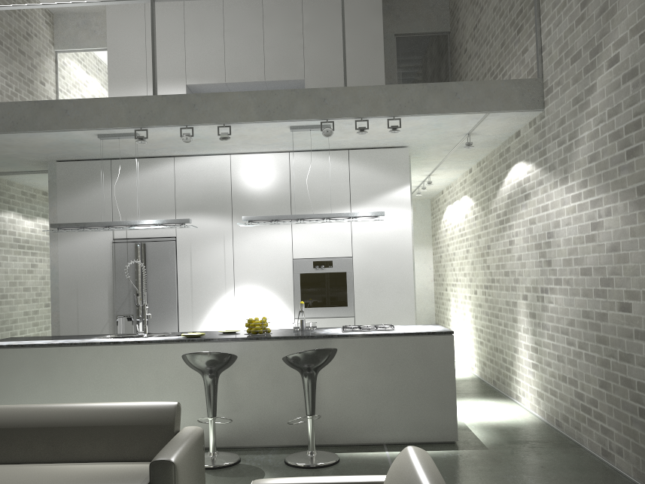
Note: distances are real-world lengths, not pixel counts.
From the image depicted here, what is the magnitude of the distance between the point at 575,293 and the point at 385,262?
2543 mm

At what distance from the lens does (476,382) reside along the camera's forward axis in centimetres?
906

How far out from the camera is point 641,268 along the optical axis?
14.7ft

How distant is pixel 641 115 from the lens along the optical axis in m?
4.43

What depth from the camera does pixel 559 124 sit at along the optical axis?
598 cm

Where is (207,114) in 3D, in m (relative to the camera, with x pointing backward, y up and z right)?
(-6.41, 1.22, -1.11)

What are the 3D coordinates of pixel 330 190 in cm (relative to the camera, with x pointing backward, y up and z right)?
(-787, 60, 9)

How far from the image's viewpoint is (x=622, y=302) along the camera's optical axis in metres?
4.80

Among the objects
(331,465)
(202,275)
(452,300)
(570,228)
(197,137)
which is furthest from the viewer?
(452,300)

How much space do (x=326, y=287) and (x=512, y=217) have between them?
2.25 metres

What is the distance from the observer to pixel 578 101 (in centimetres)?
552

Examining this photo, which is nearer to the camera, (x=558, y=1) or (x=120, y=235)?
(x=558, y=1)

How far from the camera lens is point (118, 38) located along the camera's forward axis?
10.2m

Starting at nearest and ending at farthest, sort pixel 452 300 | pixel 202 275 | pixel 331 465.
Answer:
pixel 331 465
pixel 202 275
pixel 452 300

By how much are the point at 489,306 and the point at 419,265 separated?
15.5ft

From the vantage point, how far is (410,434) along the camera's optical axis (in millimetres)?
5829

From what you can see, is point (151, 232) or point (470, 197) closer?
point (151, 232)

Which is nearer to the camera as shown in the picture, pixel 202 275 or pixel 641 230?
pixel 641 230

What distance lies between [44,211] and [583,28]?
6.62 m

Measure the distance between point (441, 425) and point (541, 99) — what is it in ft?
10.4

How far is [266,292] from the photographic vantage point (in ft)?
25.6

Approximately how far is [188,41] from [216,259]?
406cm

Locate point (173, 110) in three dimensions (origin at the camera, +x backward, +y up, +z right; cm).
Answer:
(-642, 127, -144)
